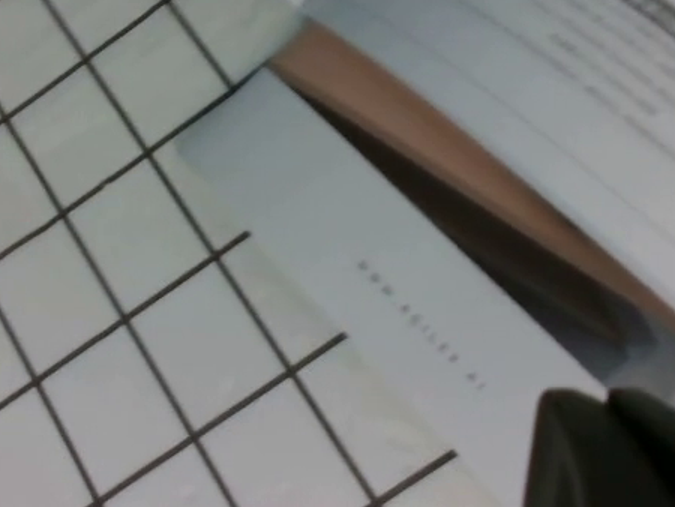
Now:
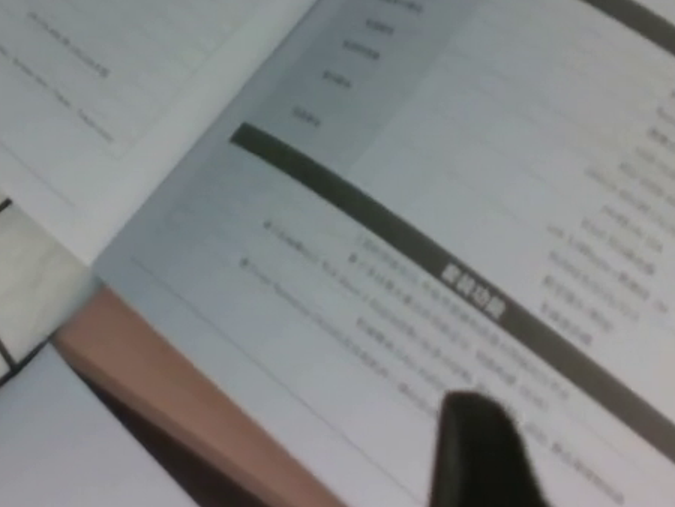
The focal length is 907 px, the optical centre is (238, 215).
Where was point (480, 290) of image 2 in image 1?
[665, 12]
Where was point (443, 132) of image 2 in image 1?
out of view
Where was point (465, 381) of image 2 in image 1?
[648, 85]
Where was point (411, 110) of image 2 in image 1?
out of view
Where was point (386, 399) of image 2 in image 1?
[573, 98]
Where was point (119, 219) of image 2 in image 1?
out of view
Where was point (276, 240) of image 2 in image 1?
out of view
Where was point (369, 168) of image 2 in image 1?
out of view
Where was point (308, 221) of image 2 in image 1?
out of view
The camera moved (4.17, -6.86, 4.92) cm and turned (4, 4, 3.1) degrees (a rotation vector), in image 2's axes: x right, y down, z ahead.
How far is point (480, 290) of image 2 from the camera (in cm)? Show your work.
Match in image 1: (665, 12)
Lens distortion: small
With the camera's turn undone = (665, 12) rotated by (-4, -4, -3.1) degrees = (576, 62)
Shift in y = 62 - 290 = -228 px
Pixels from centre = 62 - 215 = -153 px
Depth = (focal length × move down - pixels from centre × move ahead) / shift = (907 × (-6.86) - (-153) × 4.92) / (-228) = (-6222.02 - (-752.76)) / (-228) = -5469.26 / (-228) = 24.0 cm
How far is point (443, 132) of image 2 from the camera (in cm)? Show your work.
Match in image 1: out of view, so can't triangulate
Depth ≈ 25.7 cm
